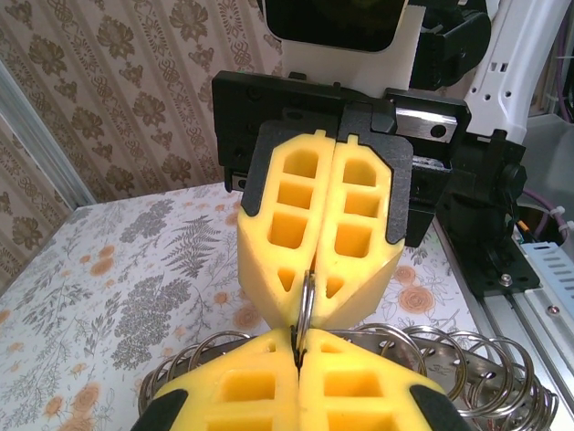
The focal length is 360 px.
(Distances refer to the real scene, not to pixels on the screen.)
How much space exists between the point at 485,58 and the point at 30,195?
2.715ft

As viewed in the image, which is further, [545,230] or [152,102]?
[152,102]

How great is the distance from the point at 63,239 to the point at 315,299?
752 millimetres

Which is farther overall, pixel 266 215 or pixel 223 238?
pixel 223 238

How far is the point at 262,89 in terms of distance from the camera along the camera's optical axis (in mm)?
133

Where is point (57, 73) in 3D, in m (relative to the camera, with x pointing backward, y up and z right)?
(-0.672, 0.268, -0.433)

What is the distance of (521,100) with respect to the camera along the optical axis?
0.342 m

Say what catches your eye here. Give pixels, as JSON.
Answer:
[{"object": "keyring", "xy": [306, 302]}]

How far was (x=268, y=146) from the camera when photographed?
0.119 meters

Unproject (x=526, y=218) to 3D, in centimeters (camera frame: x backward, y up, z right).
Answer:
(-47.1, -0.4, 32.2)

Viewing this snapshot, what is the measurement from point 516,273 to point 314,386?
16.40 inches

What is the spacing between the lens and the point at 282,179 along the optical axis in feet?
0.364

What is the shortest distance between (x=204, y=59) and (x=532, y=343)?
2.099 ft

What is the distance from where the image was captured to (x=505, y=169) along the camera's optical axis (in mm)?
360

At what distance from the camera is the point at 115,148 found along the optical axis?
30.17 inches

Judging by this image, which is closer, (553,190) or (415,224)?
(415,224)

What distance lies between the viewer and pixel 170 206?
0.704 m

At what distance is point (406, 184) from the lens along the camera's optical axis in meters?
0.112
